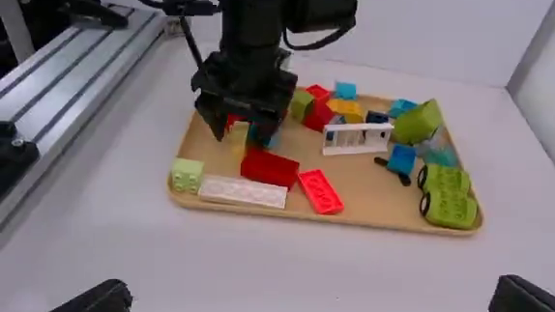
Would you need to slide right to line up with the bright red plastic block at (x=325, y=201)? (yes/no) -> yes
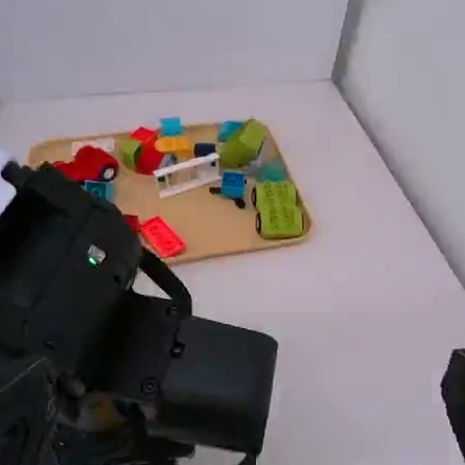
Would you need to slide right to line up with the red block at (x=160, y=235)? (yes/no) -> no
